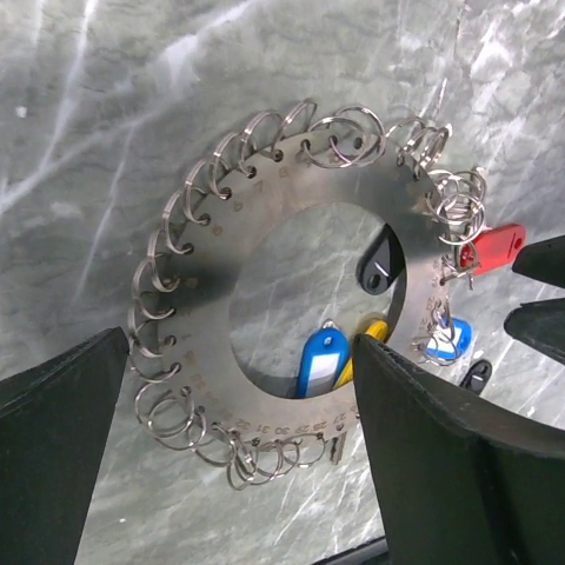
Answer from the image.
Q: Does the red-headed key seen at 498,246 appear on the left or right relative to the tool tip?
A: Pretty sure it's right.
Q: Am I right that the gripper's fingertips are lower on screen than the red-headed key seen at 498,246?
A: Yes.
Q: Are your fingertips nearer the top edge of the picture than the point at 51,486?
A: Yes.
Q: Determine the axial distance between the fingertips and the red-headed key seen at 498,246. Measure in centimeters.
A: The red-headed key seen at 498,246 is 9 centimeters ahead.
